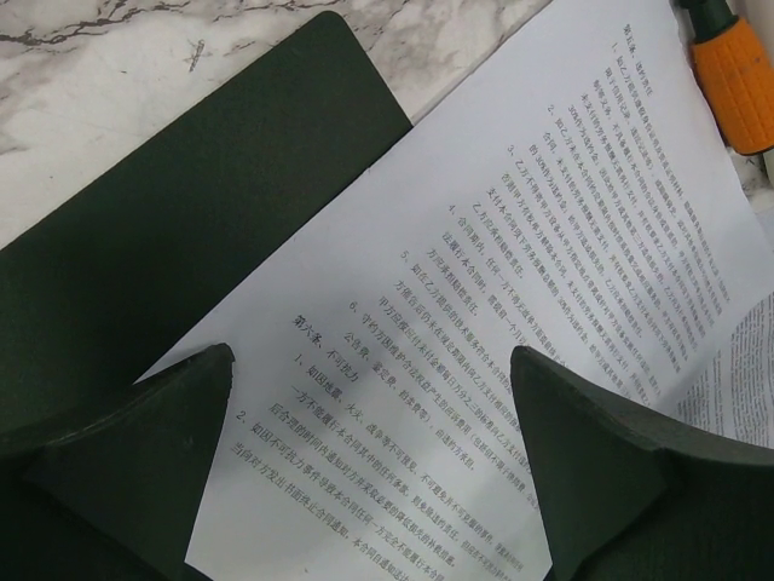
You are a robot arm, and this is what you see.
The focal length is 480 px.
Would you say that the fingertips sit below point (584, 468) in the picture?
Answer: no
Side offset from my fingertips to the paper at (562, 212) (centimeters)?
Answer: 8.2 cm right
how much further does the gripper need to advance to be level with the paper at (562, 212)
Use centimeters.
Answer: 7.9 cm
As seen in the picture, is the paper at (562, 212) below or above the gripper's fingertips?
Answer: above
